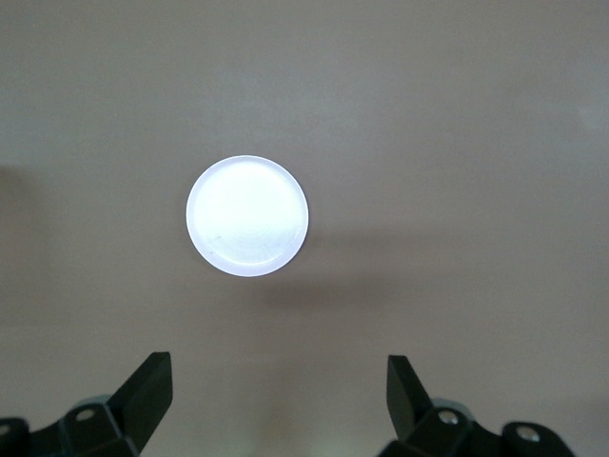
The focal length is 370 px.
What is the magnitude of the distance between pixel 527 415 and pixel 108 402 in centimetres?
72.3

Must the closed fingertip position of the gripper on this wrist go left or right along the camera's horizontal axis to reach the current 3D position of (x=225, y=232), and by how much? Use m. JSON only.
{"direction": "left", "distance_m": 0.116}

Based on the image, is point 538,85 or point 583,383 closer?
point 538,85

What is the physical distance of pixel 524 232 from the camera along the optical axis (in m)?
0.58

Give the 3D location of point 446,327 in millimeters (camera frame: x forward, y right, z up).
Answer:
(602, 229, -161)

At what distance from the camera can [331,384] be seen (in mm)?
616

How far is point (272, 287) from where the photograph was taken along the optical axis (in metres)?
0.59

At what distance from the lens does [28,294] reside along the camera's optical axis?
1.945 ft

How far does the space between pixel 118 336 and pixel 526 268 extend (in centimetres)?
67.5

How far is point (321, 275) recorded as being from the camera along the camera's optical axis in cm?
58.9

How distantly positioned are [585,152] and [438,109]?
0.24m

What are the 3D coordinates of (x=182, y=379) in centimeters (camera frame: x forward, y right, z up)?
(61.6, -21.0, -25.1)

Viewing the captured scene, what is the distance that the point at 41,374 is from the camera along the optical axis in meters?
0.61

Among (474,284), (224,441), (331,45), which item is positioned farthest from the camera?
(224,441)

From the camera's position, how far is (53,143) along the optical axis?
55.4 cm

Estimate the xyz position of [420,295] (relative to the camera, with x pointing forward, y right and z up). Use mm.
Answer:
(594, 183, -106)

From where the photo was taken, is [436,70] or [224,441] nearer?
[436,70]

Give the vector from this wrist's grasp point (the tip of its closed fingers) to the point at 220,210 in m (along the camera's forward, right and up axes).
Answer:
(0.402, -0.122, 0.089)

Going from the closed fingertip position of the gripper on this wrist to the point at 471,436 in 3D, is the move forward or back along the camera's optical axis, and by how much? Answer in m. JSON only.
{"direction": "back", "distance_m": 0.065}

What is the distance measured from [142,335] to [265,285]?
0.734ft

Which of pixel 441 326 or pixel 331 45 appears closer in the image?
pixel 331 45

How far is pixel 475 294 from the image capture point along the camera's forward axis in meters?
0.59

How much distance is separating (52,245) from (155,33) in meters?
0.36

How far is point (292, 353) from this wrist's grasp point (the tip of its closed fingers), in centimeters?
46.8

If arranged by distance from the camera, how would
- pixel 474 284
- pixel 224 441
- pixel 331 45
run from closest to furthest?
1. pixel 331 45
2. pixel 474 284
3. pixel 224 441

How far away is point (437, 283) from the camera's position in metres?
0.59

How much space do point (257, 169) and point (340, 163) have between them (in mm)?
126
